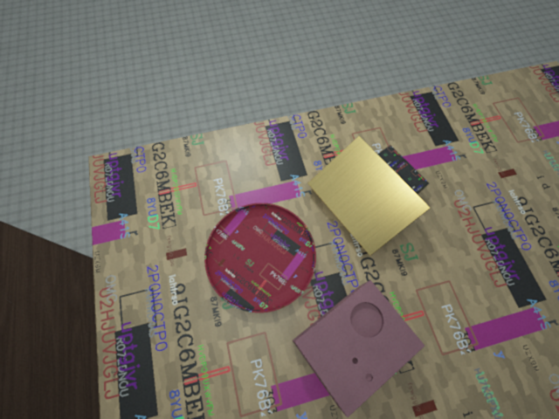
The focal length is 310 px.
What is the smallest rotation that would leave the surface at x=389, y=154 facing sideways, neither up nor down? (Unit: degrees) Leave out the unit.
90
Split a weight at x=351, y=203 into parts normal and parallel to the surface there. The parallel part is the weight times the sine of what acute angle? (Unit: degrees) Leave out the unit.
28
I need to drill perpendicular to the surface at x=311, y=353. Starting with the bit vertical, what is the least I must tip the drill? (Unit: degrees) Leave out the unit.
0
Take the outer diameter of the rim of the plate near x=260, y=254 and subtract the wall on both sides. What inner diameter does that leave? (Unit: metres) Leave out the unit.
0.16
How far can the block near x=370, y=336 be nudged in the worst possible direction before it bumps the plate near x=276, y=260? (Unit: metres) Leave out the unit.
0.04
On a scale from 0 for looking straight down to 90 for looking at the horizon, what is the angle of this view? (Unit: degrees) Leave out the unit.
21
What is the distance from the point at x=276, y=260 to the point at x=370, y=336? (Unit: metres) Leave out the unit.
0.16
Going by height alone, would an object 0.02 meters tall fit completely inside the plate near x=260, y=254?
no
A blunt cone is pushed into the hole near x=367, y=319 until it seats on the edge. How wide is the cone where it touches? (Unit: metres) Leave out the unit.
0.04
